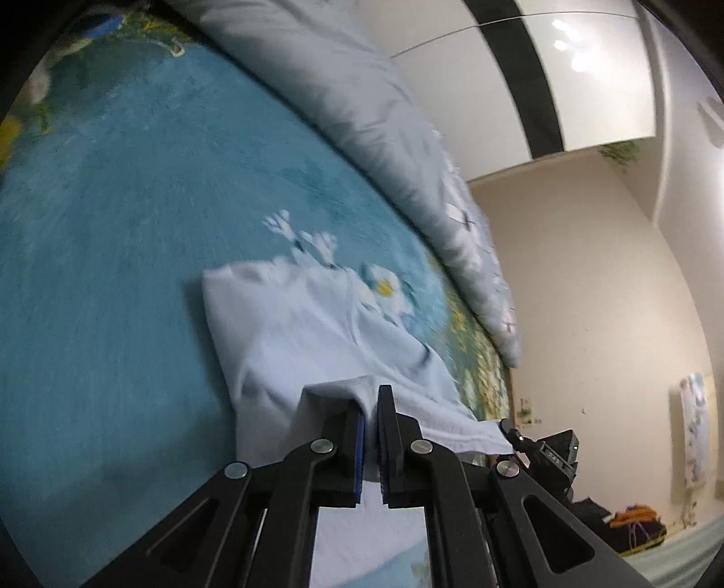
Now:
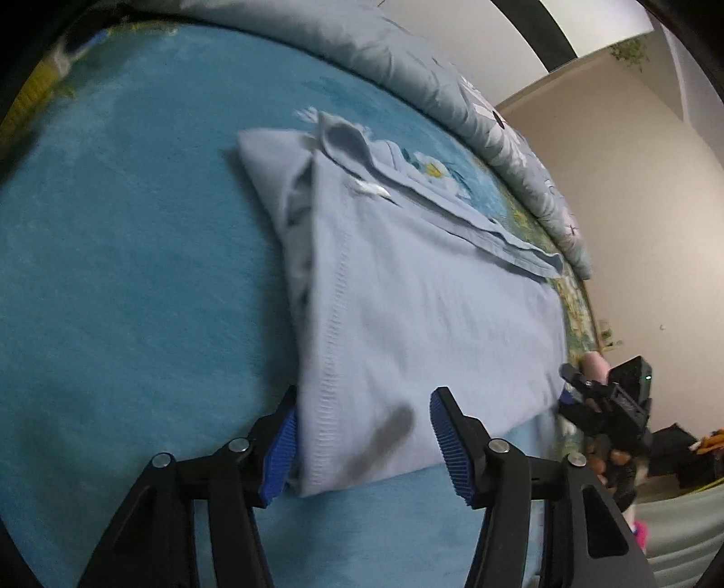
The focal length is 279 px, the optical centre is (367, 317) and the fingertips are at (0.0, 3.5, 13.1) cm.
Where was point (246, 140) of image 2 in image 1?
[211, 286]
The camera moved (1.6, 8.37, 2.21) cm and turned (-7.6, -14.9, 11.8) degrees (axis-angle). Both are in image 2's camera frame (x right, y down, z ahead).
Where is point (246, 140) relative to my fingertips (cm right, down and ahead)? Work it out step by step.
In image 1: (211, 286)
Lens distortion: too large to triangulate
Estimated depth ≈ 13.2 cm
Right of the camera ≈ -7.3 cm
Down from the camera ≈ -10.7 cm
From the fingertips = (right, down, depth) - fingertips = (-7.3, -10.7, 13.2) - (0.0, 3.5, 13.1) = (-7.3, -14.2, 0.1) cm
Would the fingertips close on that exact spot? no
